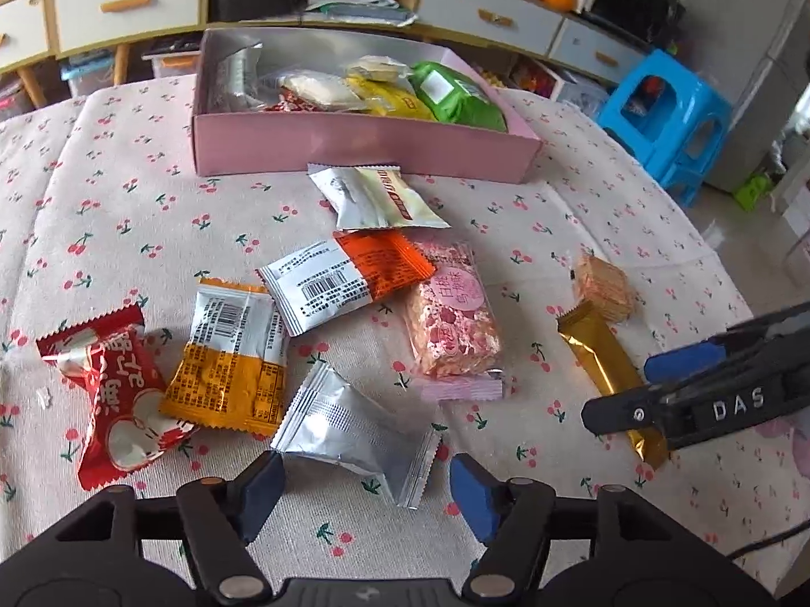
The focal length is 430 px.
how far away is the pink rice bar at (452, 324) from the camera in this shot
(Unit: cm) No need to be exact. 19 cm or so.
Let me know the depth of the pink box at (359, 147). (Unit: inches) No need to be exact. The depth is 10 in.
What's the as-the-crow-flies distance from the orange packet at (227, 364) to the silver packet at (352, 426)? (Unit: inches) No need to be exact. Estimated: 2 in.
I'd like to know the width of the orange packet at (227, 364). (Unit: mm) About 43 mm, judging by the image.
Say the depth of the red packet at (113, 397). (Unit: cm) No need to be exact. Its depth is about 14 cm.
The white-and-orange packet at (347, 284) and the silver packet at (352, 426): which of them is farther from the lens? My answer is the white-and-orange packet.
